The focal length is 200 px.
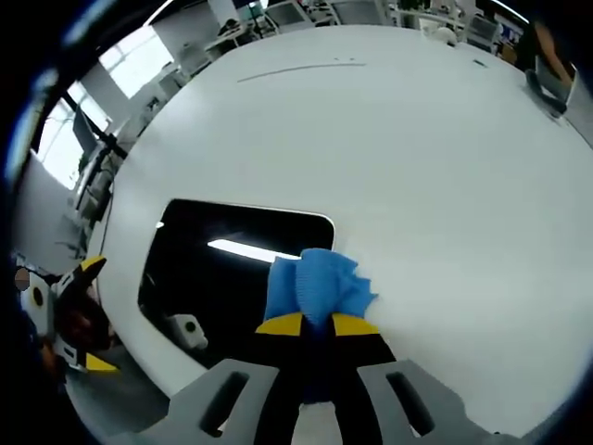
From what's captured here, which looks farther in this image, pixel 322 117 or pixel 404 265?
pixel 322 117

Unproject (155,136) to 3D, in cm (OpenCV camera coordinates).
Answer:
(-42.3, -25.0, 37.1)

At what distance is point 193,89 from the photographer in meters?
0.457

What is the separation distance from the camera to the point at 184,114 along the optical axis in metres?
0.356

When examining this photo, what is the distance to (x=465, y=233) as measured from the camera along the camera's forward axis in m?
0.124

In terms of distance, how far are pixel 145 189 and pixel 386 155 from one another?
0.394 meters

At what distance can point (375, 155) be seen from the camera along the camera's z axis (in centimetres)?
17.1

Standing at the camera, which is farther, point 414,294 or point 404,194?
point 404,194

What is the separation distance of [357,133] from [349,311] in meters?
0.173

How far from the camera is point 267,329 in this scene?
0.083 m

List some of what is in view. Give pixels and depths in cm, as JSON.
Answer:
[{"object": "cloth", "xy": [320, 284], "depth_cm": 11.1}, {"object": "white table", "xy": [417, 139], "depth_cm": 16.9}]

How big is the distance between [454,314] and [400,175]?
126 mm

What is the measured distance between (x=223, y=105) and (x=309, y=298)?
376 mm

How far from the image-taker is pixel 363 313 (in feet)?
0.365

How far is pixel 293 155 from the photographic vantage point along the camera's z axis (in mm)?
194

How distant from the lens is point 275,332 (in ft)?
0.266

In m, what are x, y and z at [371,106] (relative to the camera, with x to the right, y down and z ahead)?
(0.079, -0.152, 0.203)

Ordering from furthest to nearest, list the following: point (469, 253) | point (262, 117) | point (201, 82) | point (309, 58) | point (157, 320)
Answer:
point (201, 82), point (309, 58), point (262, 117), point (157, 320), point (469, 253)
